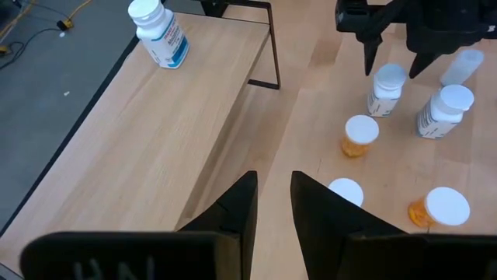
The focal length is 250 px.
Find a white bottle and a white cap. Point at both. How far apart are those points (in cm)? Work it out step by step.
White bottle: pixel (159, 32), depth ≈ 31.1 cm
White cap: pixel (447, 205), depth ≈ 29.8 cm
Gap across the image ≈ 40.9 cm
Depth gap = 31.1 − 29.8 = 1.3 cm
Total distance = √(gap across the image² + depth gap²) = √(40.9² + 1.3²) = 40.9 cm
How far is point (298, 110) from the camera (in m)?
0.466
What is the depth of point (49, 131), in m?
1.627
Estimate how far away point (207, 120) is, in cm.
30.7
